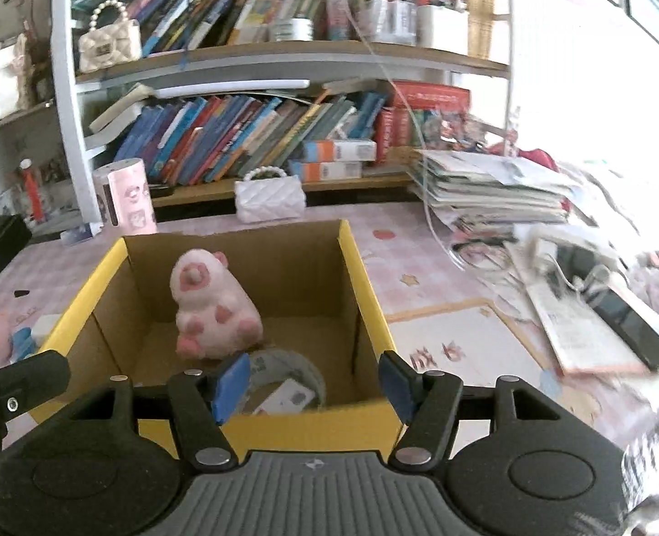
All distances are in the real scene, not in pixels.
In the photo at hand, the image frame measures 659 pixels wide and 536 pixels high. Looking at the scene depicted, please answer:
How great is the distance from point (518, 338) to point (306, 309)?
0.255 metres

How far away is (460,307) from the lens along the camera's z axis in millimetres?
404

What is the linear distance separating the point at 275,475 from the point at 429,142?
2.498 ft

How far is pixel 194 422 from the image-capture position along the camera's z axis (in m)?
0.064

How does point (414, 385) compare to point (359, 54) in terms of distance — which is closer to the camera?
point (414, 385)

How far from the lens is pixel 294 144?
2.238 feet

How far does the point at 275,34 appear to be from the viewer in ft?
1.702

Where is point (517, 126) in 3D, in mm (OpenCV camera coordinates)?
(439, -329, 654)

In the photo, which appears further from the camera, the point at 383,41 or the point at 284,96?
the point at 284,96

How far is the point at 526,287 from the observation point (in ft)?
1.380

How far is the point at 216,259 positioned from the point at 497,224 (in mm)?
471

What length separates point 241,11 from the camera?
516 millimetres

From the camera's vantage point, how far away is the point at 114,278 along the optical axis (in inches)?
11.20

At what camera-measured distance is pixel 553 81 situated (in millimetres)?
894

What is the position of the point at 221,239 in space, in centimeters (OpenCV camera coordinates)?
(-10.5, -2.8, 32.1)

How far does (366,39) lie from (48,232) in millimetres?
819

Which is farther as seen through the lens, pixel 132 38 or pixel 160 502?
pixel 132 38

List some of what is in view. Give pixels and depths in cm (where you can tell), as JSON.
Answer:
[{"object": "tape roll", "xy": [293, 369], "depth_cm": 28.5}, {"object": "phone", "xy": [629, 319]}, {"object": "small white staple box", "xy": [285, 398], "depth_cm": 26.2}, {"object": "box floor", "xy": [285, 335], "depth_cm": 35.9}]
